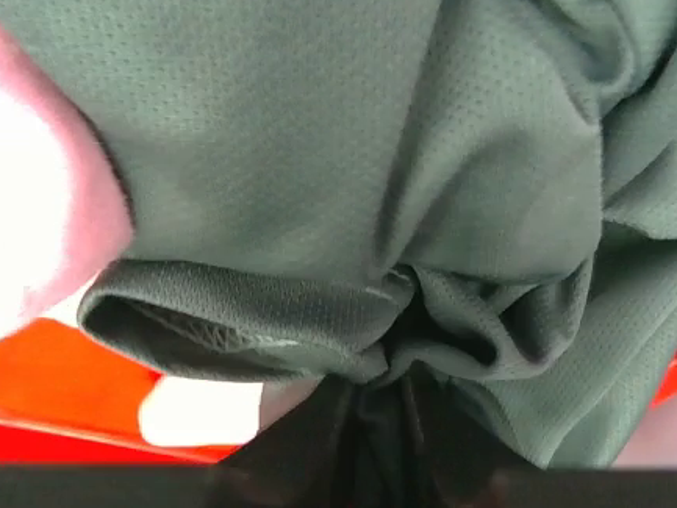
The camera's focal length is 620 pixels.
**Question:** Which lies at the greater depth: the point at (135, 22) or the point at (671, 96)?
**Answer:** The point at (671, 96).

**Question:** What is the true 3D distance from the point at (204, 300) to the point at (671, 96)?
**Answer:** Around 3.1 inches.

**Question:** Under 2 inches from the camera, the point at (558, 21)? Yes or no?
**Answer:** No.

**Question:** Which sits closer to the camera, the point at (204, 300) or the point at (194, 71), in this frame?
**Answer:** The point at (194, 71).

**Question:** What's the camera depth reading for the point at (5, 128)?
**Answer:** Around 2.9 inches.

**Question:** Tell me the distance from the viewpoint to the point at (385, 139).
**Answer:** Around 3.1 inches.

**Question:** How far do you reckon the point at (385, 139) is from the point at (194, 71)?
**Answer:** Around 0.9 inches.

